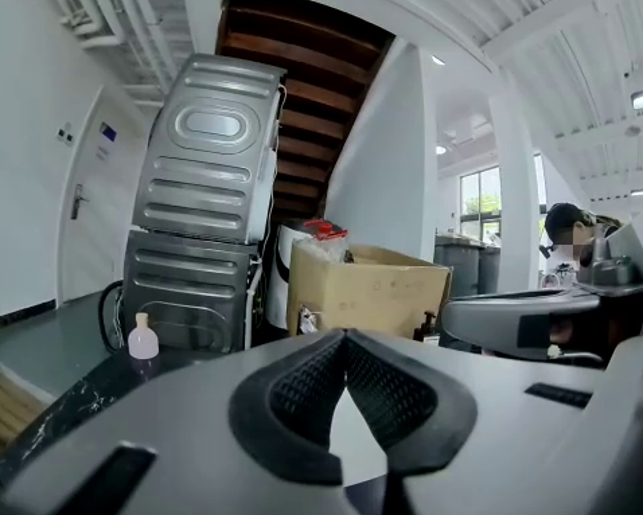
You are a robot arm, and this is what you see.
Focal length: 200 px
**How far off is point (283, 188) from whoever took this picture? Reply in plain English.**
Measured from the camera, point (283, 188) is 2.34 m away.

**How much farther from the camera is point (530, 265) than point (222, 209)? Reply in plain English.**
Measured from the camera, point (530, 265) sits behind point (222, 209) by 0.22 m.

**Which of these is closer to the viewer: point (281, 230) or point (202, 300)? Reply in plain English.**
In the comparison between point (281, 230) and point (202, 300), the closer to the camera is point (202, 300).

**From the camera, how far is point (351, 196)? Reply in plain English.**
Point (351, 196) sits 1.88 m from the camera.

**Is point (280, 248) more than 0.6 m from where the picture was taken? Reply YES or NO.**
YES

**Between point (530, 265) and point (222, 209), how far is it? Reply in plain English.**
The actual distance between point (222, 209) and point (530, 265) is close to 1.79 m.

**I want to know how far point (280, 248) is from point (202, 300). Reply in plain English.**
The Euclidean distance from point (280, 248) to point (202, 300) measures 0.87 m.

